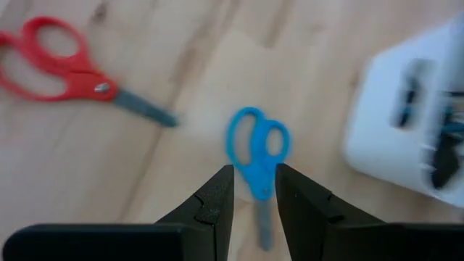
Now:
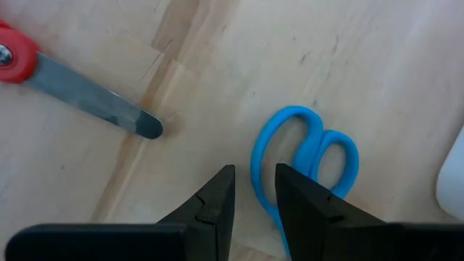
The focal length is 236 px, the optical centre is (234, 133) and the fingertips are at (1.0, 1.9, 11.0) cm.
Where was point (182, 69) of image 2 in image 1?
[186, 90]
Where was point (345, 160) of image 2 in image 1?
[283, 138]
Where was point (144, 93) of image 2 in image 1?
[167, 102]
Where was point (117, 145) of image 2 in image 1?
[151, 132]
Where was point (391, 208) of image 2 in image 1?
[319, 169]
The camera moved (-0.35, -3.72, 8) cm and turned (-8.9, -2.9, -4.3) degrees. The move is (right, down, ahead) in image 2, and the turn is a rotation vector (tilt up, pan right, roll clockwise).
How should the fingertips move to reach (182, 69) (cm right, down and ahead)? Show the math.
In image 1: (186, 90)
Lens distortion: small
Without the rotation = (186, 90) rotated by (8.9, 2.9, 4.3) degrees = (201, 48)
Parallax in y = 48 - 69 = -21 px
Pixels from centre = 48 - 133 = -85 px
Depth = (focal length × move down - pixels from centre × move ahead) / parallax = (236 × (-3.72) - (-85) × 8) / (-21) = (-877.92 - (-680)) / (-21) = -197.92 / (-21) = 9.4 cm
Right of the camera = (x - centre x) × depth / focal length = (182 - 234) × 9.4 / 236 = -2.1 cm
Down from the camera = (y - centre y) × depth / focal length = (69 - 133) × 9.4 / 236 = -2.5 cm
Offset = (right, down, depth) - fingertips = (-2.1, -2.5, 9.4) - (1.0, 1.9, 11.0) = (-3.1, -4.4, -1.6) cm
Between the fingers? no
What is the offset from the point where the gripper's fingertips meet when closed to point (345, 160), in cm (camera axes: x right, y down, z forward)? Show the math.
In image 1: (283, 138)
Lens distortion: small
Without the rotation = (283, 138) rotated by (8.9, 2.9, 4.3) degrees = (297, 105)
Parallax in y = 105 - 160 = -55 px
Pixels from centre = 105 - 133 = -28 px
Depth = (focal length × move down - pixels from centre × move ahead) / parallax = (236 × (-3.72) - (-28) × 8) / (-55) = (-877.92 - (-224)) / (-55) = -653.92 / (-55) = 11.9 cm
Right of the camera = (x - centre x) × depth / focal length = (345 - 234) × 11.9 / 236 = 5.6 cm
Down from the camera = (y - centre y) × depth / focal length = (160 - 133) × 11.9 / 236 = 1.4 cm
Offset = (right, down, depth) - fingertips = (5.6, 1.4, 11.9) - (1.0, 1.9, 11.0) = (4.6, -0.5, 0.9) cm
Between the fingers? maybe
